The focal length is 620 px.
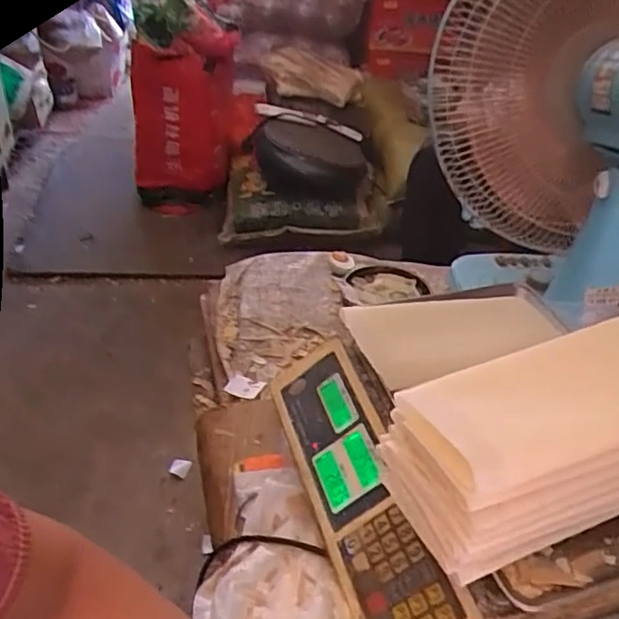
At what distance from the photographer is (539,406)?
45.8 centimetres

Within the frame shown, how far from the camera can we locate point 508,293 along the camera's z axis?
27.96 inches

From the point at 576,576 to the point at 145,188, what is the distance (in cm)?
178.9

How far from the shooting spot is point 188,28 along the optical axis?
166.8cm

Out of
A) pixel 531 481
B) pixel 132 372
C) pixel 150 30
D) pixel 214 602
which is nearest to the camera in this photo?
pixel 531 481

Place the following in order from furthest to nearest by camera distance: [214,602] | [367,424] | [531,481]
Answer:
[367,424] → [214,602] → [531,481]

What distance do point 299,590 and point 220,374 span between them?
331mm

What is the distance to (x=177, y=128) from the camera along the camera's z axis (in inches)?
70.20

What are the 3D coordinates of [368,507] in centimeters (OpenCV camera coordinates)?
(5.2, 17.5, 54.7)

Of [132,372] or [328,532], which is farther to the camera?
[132,372]

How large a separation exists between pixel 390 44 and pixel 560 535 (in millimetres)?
2123

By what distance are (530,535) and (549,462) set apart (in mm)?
60

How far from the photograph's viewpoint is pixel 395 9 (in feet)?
7.250

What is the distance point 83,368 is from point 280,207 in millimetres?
708

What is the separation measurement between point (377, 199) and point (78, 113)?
4.368 ft

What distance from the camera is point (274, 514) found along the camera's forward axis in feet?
1.985

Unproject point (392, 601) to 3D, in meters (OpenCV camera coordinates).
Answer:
(0.066, 0.233, 0.493)

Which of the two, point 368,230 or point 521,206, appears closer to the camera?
point 521,206

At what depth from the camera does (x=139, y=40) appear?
1699 mm

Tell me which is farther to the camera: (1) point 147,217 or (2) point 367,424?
(1) point 147,217

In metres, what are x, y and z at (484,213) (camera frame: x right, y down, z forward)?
(0.232, -0.127, 0.820)

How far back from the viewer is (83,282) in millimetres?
1622

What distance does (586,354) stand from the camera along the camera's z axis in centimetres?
50.1
